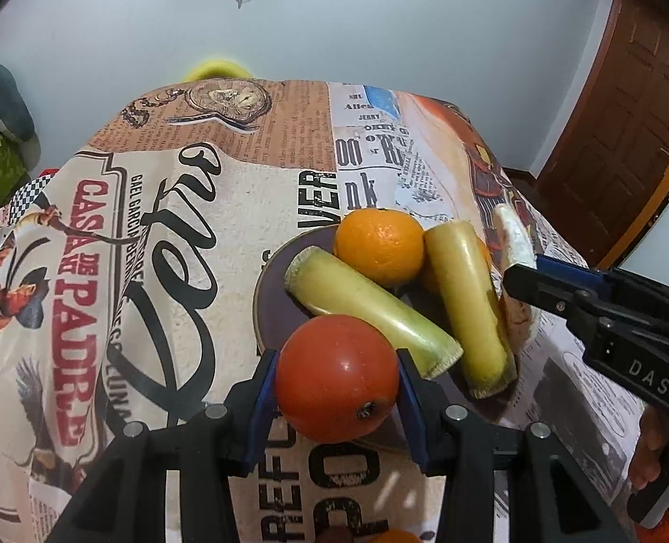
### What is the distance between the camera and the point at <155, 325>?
around 16.2 cm

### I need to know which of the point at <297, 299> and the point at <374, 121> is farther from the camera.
the point at <374, 121>

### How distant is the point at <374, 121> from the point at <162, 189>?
around 30.1 cm

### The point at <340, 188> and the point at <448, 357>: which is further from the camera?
the point at <340, 188>

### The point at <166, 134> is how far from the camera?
around 27.4 cm

